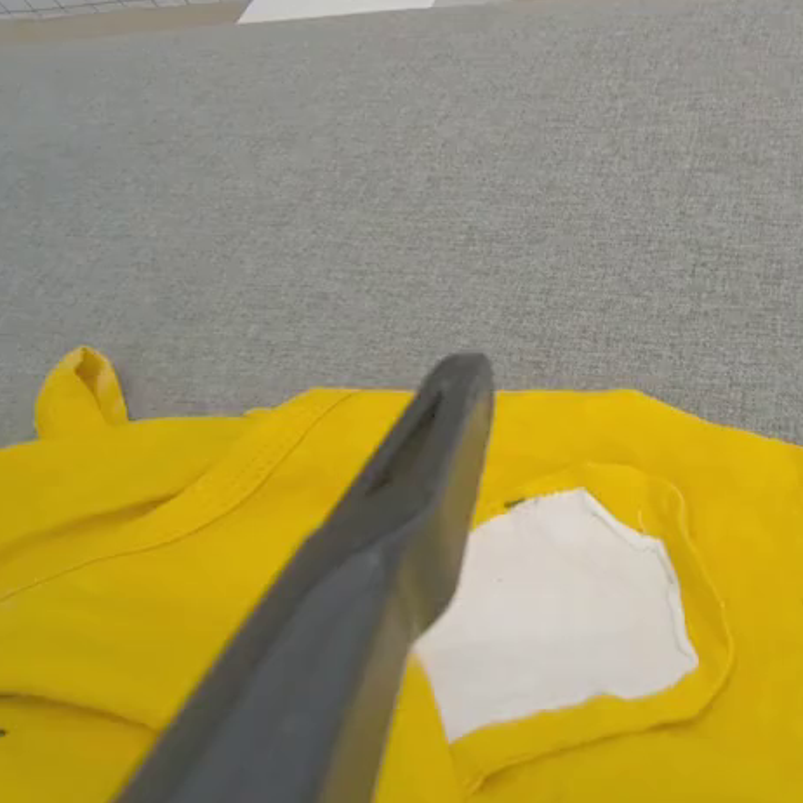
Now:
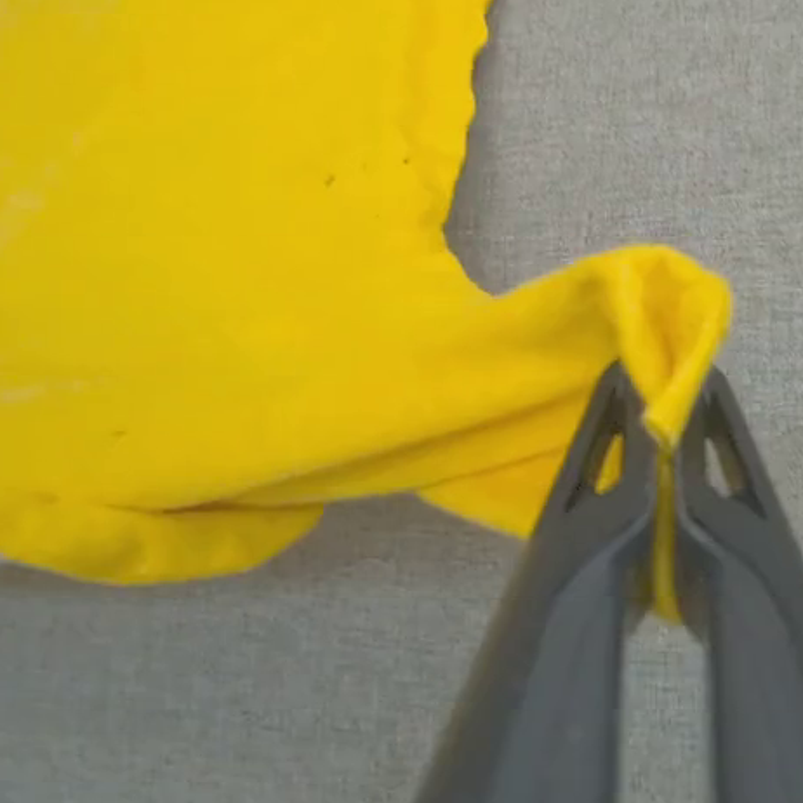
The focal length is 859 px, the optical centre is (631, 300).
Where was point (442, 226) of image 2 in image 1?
hidden
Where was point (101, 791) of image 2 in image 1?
out of view
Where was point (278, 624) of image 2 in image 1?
out of view
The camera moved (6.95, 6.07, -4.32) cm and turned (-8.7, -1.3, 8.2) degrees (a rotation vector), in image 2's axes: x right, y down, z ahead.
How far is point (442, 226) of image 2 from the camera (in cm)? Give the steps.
Same point in image 1: hidden, so can't triangulate
Depth: about 24.3 cm
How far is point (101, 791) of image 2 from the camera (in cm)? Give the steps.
Same point in image 1: out of view, so can't triangulate
Depth: about 21.0 cm
